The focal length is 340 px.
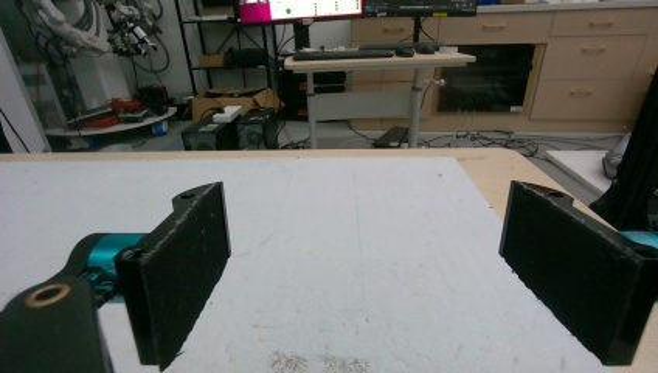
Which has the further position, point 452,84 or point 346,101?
point 452,84

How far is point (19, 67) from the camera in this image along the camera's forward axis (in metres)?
2.236

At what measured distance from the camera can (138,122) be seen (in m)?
2.713

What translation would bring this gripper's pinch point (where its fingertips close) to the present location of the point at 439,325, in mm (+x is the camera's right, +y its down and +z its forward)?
(55, 74, 81)

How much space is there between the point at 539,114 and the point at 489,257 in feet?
9.065

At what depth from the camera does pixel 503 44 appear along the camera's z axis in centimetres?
236.2

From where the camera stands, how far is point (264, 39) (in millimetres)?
2952

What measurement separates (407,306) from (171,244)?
17.1cm

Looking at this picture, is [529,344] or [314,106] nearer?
[529,344]

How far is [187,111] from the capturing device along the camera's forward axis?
315.8 centimetres

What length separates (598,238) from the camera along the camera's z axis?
6.7 cm

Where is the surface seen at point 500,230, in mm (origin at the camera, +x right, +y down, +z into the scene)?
(140, 37, 275)

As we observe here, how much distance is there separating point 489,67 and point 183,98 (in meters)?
2.676

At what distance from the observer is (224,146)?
1.662m

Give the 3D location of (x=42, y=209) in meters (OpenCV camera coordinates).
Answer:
(-0.287, 0.023, 0.335)

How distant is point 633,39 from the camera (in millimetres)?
2255

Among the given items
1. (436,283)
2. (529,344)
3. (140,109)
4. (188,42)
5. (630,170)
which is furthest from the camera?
(188,42)

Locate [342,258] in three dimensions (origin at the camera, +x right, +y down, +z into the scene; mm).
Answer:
(10, 54, 250)

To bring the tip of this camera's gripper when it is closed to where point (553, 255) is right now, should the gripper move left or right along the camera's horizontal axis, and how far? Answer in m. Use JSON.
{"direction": "right", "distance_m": 0.045}

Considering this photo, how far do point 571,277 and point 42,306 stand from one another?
0.332 ft

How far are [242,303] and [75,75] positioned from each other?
3.209 metres

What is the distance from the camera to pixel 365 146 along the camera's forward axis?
2.403 metres

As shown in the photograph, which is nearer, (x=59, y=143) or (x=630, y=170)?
(x=630, y=170)

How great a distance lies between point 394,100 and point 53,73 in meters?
2.487

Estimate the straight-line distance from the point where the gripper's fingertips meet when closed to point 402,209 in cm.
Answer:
20.9

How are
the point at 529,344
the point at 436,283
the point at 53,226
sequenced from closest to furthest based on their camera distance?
1. the point at 529,344
2. the point at 436,283
3. the point at 53,226

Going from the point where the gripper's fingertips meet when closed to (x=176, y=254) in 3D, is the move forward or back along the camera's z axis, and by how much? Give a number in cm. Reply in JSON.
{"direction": "back", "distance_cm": 4.2}
